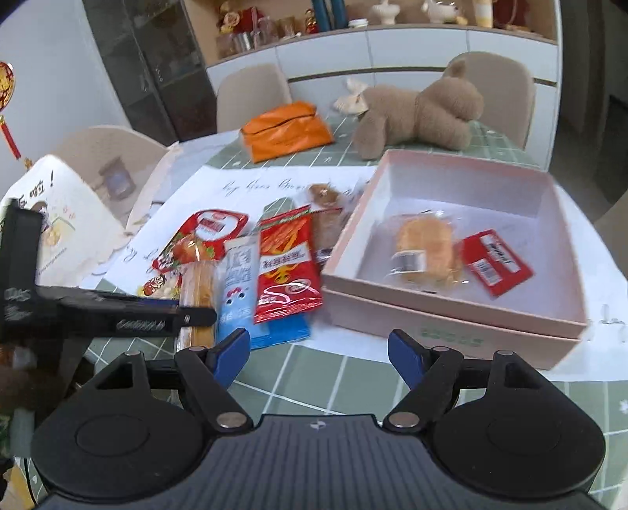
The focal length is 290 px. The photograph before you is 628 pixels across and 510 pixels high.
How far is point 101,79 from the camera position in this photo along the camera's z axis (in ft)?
4.216

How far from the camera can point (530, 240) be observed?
10.32 inches

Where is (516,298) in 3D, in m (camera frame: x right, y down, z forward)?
(0.183, 0.031, 0.222)

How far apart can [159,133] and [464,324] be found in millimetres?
2048

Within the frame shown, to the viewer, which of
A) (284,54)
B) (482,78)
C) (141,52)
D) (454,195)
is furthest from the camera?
(141,52)

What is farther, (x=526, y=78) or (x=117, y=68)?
(x=117, y=68)

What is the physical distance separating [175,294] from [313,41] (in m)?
1.233

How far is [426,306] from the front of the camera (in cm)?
18.2

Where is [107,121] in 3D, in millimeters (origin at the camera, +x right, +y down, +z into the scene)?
(-1456, -996, 1470)

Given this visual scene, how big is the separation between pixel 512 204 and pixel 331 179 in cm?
25.5

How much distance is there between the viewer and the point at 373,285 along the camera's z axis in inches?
7.47

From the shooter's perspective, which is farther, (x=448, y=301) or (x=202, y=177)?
(x=202, y=177)

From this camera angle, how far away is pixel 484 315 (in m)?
0.163

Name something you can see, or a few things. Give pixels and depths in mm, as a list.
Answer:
- open pink cardboard box [451,318]: 178 mm

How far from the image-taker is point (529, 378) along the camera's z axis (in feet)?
0.212

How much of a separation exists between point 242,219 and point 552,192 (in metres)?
0.377

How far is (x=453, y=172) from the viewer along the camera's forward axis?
0.297 meters

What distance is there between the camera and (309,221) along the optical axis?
0.311 meters
